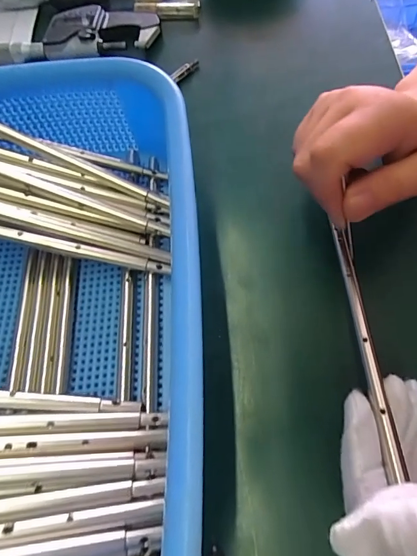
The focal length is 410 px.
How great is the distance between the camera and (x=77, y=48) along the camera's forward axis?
1.043 feet

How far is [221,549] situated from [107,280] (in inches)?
5.80

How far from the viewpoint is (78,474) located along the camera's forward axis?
20.5cm

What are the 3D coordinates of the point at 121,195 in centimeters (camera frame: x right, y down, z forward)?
(-5.2, -5.7, 25.6)

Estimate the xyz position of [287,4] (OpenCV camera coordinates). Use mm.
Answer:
(82, -290, 364)

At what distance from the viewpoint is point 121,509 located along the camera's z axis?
201mm

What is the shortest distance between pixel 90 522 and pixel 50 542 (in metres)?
0.014

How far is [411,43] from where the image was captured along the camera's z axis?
843 mm

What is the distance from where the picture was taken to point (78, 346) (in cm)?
25.3

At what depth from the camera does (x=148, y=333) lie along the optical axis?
0.250 metres

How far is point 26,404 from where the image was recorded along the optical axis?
21.6 centimetres

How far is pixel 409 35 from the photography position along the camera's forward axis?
2.775 ft

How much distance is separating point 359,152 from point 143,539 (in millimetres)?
186

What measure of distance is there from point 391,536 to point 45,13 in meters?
0.449

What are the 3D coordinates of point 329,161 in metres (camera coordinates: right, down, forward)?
(0.055, -0.055, 0.170)

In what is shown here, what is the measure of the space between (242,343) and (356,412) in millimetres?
85

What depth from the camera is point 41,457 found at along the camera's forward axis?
0.207m
